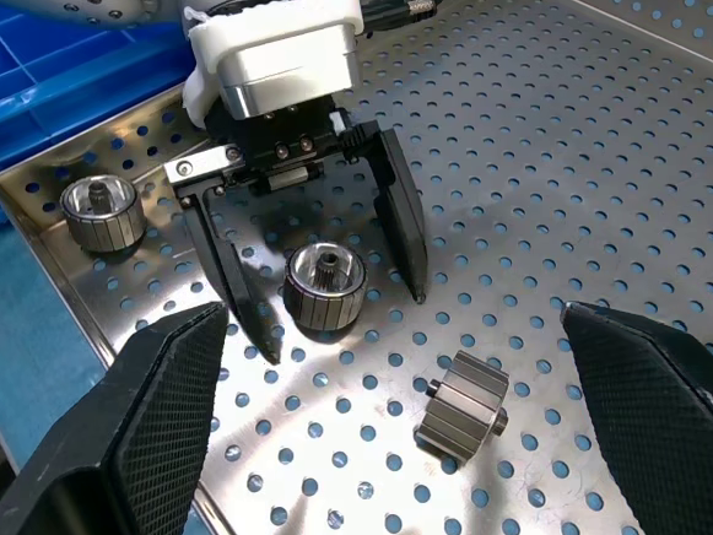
How far is the spot at pixel column 296, row 378 from me, looking through this camera?
A) 22 mm
B) 46 mm
C) 200 mm
D) 95 mm
C

Report the depth value at the spot at pixel column 300, row 362.
A) 204 mm
B) 93 mm
C) 445 mm
A

Along the viewing direction, how far away is the spot at pixel column 162, row 369?
A) 698 mm
B) 70 mm
C) 324 mm
D) 150 mm
B

Estimate depth: the spot at pixel column 653, row 504.
A) 159 mm
B) 346 mm
C) 73 mm
C

